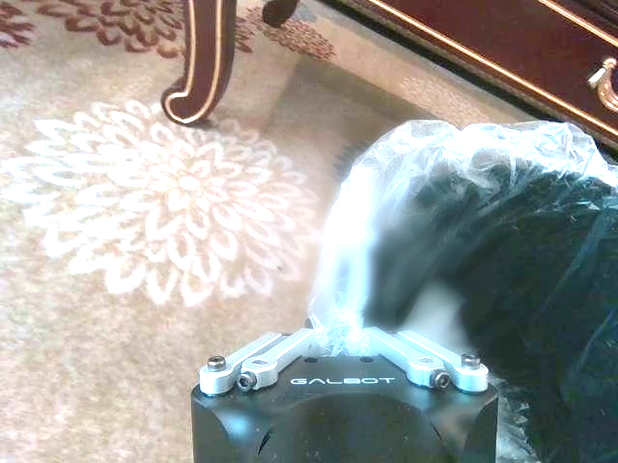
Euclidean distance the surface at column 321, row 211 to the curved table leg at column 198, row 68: 315 millimeters
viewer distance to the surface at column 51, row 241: 450 millimeters
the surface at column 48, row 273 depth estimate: 424 millimeters
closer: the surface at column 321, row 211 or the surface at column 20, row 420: the surface at column 20, row 420
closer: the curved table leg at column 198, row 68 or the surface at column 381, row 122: the curved table leg at column 198, row 68
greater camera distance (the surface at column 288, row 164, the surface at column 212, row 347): the surface at column 288, row 164
